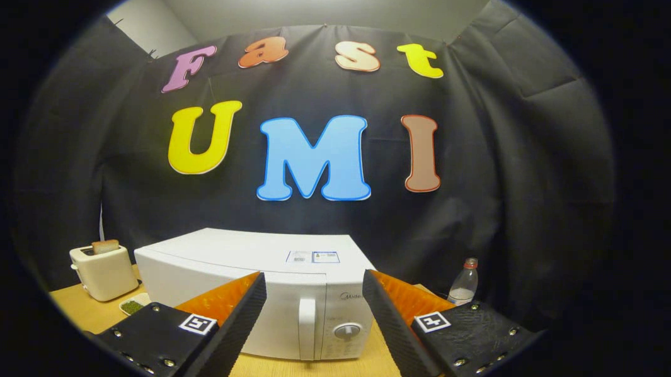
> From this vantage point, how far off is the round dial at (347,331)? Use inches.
about 9.0 inches
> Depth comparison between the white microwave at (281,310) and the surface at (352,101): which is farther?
the surface at (352,101)
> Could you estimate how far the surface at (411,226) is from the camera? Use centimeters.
about 63.2 centimeters
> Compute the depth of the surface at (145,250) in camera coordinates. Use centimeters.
about 22.7 centimeters
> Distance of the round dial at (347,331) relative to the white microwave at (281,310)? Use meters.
about 0.104 meters
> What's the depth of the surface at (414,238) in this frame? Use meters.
about 0.630 meters
